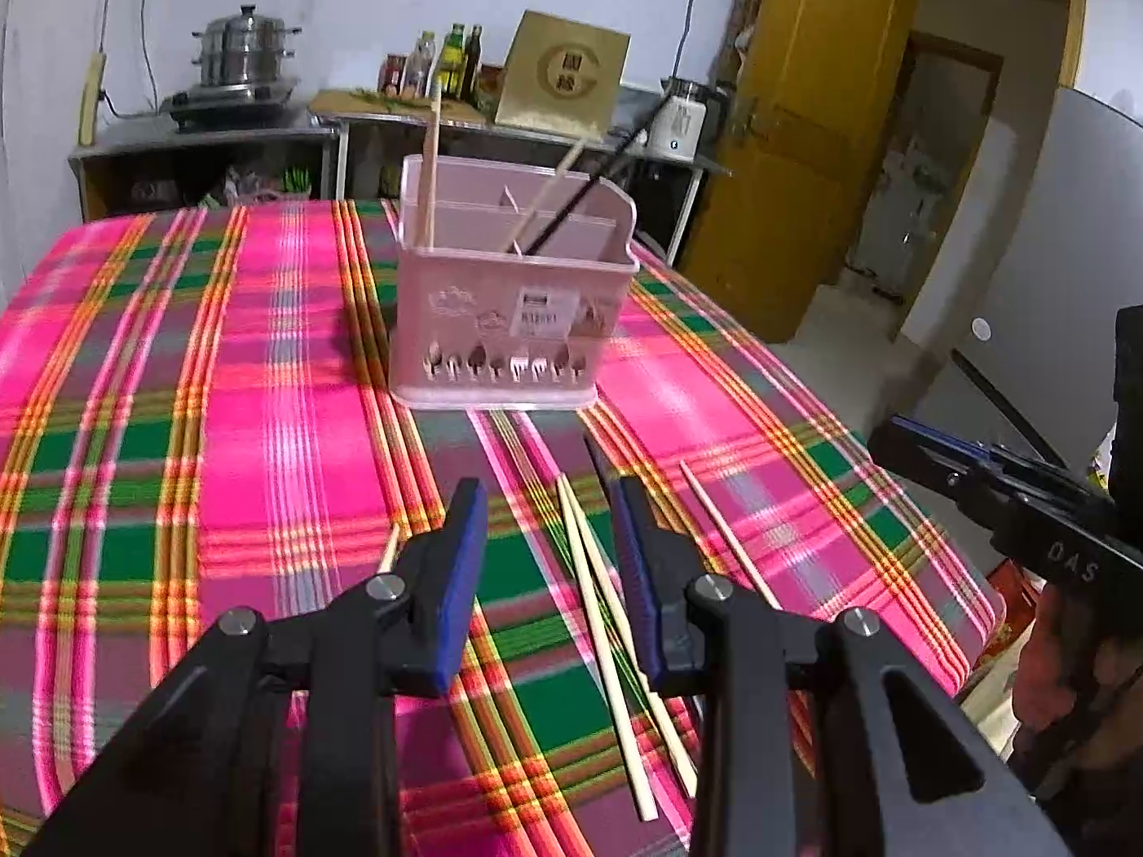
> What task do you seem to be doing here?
Putting chopsticks into a holder
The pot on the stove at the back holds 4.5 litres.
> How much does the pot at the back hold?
4.5 litres
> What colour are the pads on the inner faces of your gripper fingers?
The pads on the inner faces are blue.
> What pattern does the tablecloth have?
Plaid
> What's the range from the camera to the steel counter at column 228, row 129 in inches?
35.1
